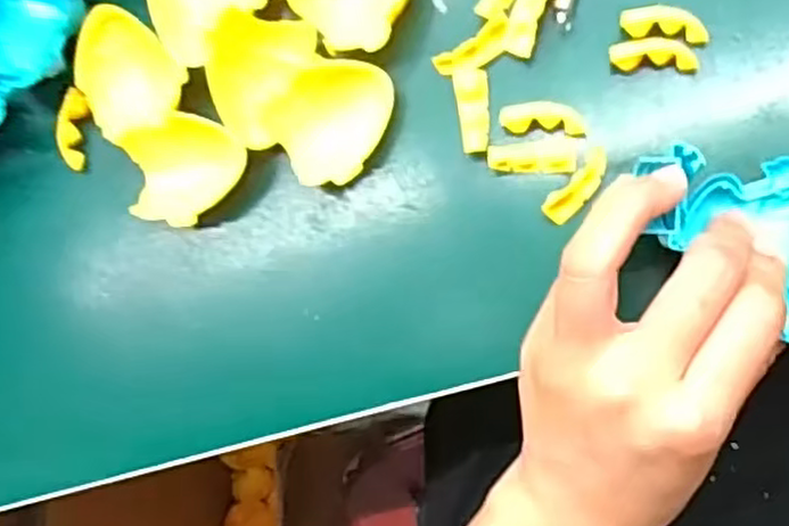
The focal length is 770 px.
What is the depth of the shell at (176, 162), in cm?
28.0
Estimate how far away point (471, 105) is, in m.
0.271
